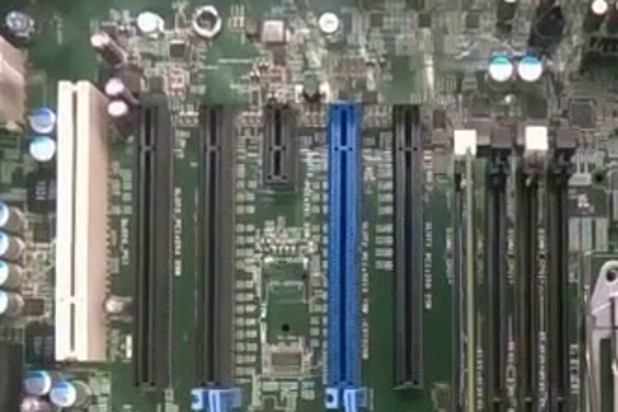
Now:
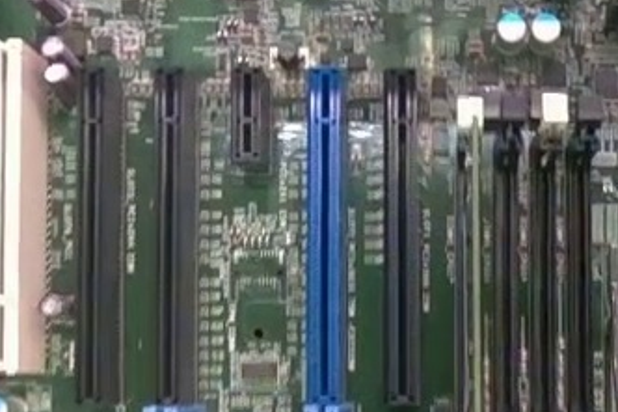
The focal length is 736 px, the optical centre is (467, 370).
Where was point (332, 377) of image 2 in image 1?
[349, 364]
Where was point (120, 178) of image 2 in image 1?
[169, 196]
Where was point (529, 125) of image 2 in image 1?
[515, 152]
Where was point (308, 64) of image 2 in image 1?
[328, 99]
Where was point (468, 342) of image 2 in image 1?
[463, 335]
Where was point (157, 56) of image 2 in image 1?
[200, 93]
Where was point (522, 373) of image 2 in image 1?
[509, 362]
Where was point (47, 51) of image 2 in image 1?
[110, 90]
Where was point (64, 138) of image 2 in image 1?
[121, 162]
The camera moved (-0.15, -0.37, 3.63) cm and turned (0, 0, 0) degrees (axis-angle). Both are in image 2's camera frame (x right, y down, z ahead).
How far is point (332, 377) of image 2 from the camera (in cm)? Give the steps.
Match in image 1: (349, 364)
Lens distortion: small
With the camera's turn undone = (349, 364) rotated by (0, 0, 0) degrees = (349, 364)
Shift in x = 349 - 332 = 17 px
Pixels from centre = 349 - 467 = -118 px
Depth = (focal length * move right - pixels from centre * move ahead) / shift = (736 * (-0.15) - (-118) * 3.63) / 17 = (-110.4 - (-428.34)) / 17 = 317.94 / 17 = 18.7 cm
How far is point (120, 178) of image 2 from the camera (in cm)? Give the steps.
Match in image 1: (169, 196)
Lens distortion: small
With the camera's turn undone = (169, 196) rotated by (0, 0, 0) degrees = (169, 196)
Shift in x = 169 - 120 = 49 px
Pixels from centre = 169 - 467 = -298 px
Depth = (focal length * move right - pixels from centre * move ahead) / shift = (736 * (-0.15) - (-298) * 3.63) / 49 = (-110.4 - (-1081.74)) / 49 = 971.34 / 49 = 19.8 cm
